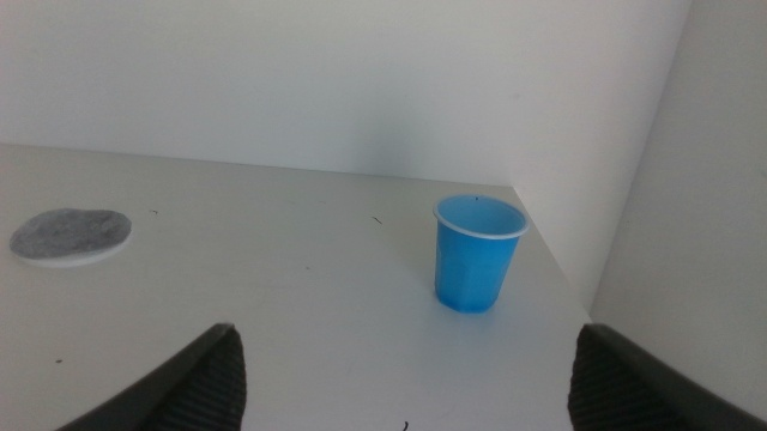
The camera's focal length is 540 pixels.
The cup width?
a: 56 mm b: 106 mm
a
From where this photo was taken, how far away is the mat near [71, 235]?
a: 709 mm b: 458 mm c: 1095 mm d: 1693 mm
b
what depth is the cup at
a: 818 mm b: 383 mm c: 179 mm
b
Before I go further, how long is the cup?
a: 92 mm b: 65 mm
a
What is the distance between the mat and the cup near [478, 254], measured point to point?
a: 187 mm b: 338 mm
b
